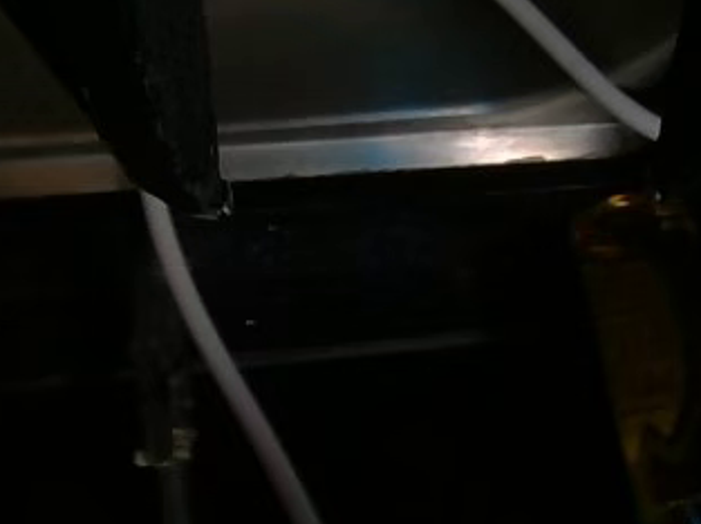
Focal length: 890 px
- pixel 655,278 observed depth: 51.4 centimeters
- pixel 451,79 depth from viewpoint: 44.8 centimeters
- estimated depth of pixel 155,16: 8.0 centimeters
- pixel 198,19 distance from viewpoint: 9.5 centimeters
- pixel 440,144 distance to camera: 45.4 centimeters
